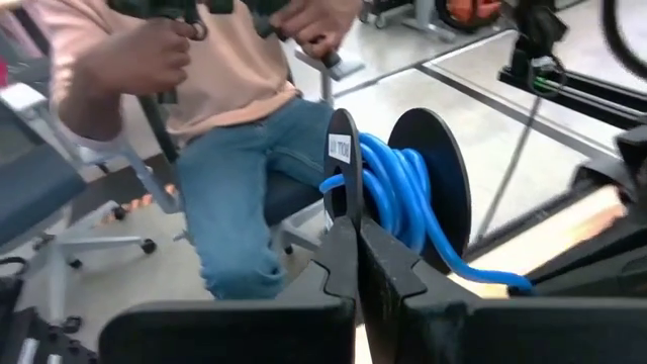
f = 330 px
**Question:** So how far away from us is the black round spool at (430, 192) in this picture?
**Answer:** Around 0.12 m.

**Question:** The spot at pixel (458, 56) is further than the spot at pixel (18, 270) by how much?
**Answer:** Around 2.04 m.

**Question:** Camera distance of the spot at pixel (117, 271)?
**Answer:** Around 1.45 m.

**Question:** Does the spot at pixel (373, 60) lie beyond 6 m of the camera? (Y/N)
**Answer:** N.

